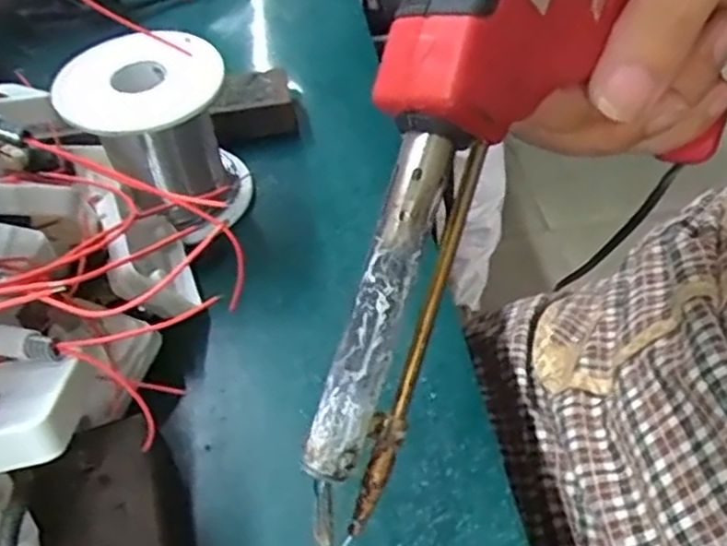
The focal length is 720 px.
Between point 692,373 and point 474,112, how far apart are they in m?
0.16

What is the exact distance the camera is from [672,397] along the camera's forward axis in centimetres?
27.5

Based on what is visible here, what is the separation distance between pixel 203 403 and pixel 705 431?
0.18 meters

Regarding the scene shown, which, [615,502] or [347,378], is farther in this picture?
[615,502]

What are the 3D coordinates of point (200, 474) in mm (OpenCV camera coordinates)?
(-55, 68, 241)

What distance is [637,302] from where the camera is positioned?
0.33m

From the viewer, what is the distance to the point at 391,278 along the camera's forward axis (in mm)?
165

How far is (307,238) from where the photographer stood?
30.8cm

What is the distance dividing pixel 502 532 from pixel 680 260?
0.504ft

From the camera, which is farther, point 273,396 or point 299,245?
point 299,245

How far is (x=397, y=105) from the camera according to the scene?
165mm

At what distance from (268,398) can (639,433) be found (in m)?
0.15

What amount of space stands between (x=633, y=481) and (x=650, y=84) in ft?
0.56

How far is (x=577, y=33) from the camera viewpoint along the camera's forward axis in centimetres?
18.2

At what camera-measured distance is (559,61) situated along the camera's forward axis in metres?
0.18

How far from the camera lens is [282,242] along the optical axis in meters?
0.31

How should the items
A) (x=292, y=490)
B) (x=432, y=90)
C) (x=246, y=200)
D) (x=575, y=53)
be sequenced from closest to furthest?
1. (x=432, y=90)
2. (x=575, y=53)
3. (x=292, y=490)
4. (x=246, y=200)

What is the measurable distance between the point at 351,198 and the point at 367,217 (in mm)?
13

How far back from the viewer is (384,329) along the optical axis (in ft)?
0.54

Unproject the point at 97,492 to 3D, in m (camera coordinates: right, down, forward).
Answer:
(-0.080, 0.065, 0.213)

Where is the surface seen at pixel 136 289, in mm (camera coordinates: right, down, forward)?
(-80, 6, 254)

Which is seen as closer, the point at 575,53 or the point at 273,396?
the point at 575,53

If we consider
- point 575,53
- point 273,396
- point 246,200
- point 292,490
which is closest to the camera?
point 575,53
